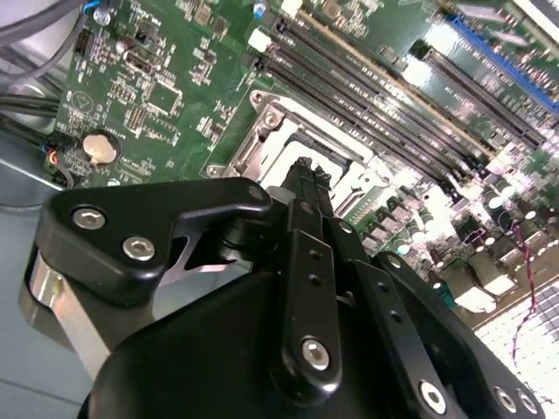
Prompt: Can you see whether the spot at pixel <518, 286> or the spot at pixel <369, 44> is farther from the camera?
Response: The spot at pixel <518, 286>

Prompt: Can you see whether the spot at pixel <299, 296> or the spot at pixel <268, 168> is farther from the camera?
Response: The spot at pixel <268, 168>

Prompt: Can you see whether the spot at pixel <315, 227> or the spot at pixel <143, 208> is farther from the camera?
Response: The spot at pixel <315, 227>

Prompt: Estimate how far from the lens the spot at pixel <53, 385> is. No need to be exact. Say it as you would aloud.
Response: Fifteen centimetres

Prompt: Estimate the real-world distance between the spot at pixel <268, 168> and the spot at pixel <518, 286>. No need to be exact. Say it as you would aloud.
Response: Eighteen centimetres

